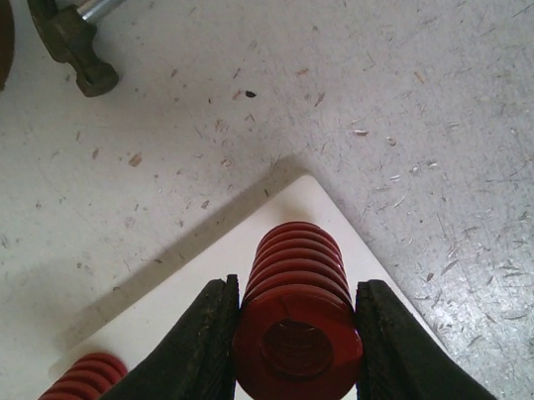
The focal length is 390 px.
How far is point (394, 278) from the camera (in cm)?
19.0
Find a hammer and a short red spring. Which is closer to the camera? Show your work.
Hammer: at (66, 29), depth ≈ 16.8 cm
Short red spring: at (297, 346), depth ≈ 8.9 cm
Depths: 8.9 < 16.8
Closer: short red spring
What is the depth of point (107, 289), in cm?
19.2
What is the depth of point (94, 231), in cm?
19.0
